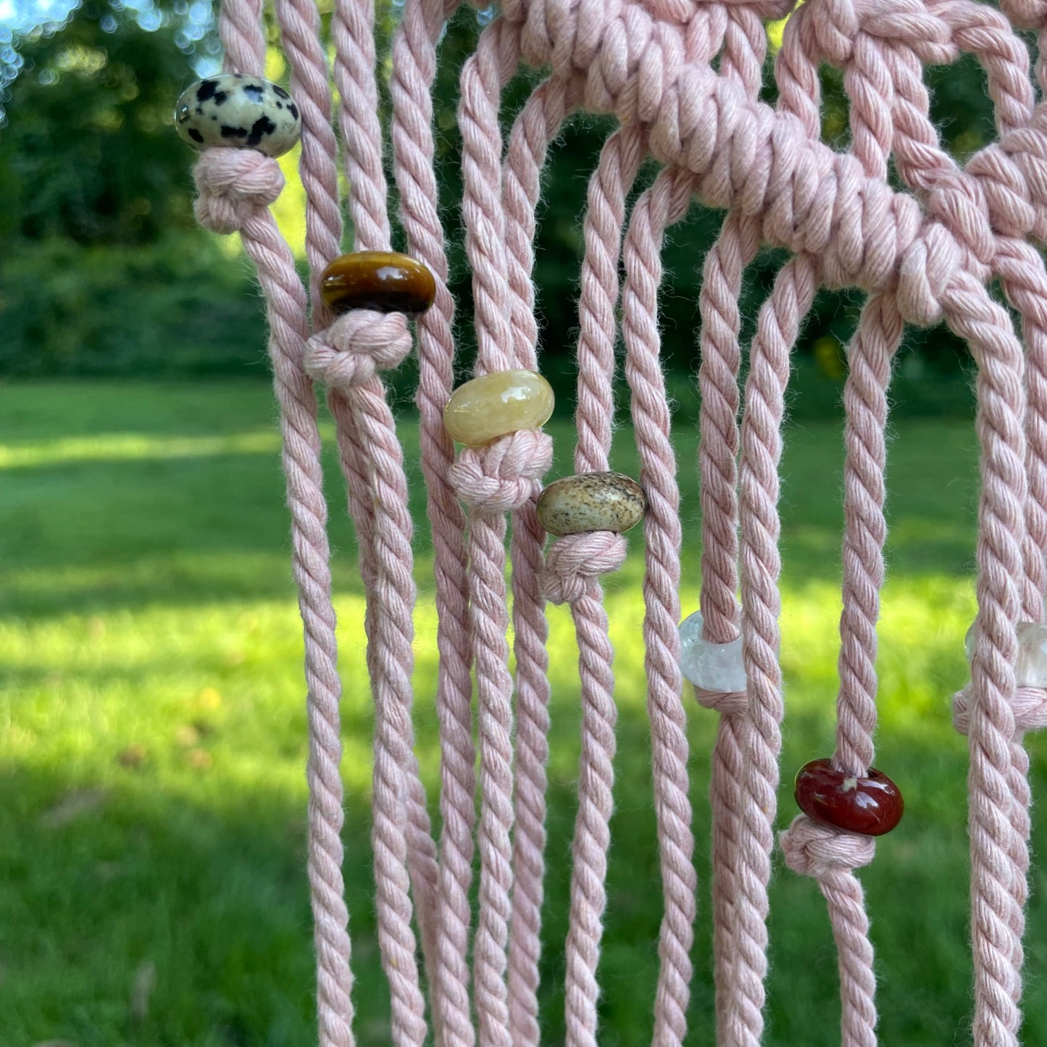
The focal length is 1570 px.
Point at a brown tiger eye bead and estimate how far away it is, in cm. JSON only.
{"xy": [378, 284], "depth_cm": 18.9}
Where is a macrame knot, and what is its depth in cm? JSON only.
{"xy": [357, 348], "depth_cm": 19.0}
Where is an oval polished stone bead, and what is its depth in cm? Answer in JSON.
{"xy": [238, 114], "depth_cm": 18.9}
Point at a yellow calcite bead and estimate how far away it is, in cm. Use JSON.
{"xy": [498, 406], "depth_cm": 19.2}
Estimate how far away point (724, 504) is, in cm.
20.7
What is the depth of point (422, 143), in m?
0.197
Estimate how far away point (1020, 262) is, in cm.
19.6
